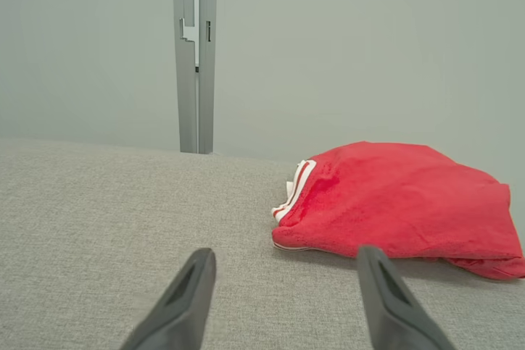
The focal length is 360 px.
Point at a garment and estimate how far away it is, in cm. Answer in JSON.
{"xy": [384, 196], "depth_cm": 30.9}
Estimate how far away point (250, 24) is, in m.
0.692
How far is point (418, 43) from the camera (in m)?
0.717
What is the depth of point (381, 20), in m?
0.693
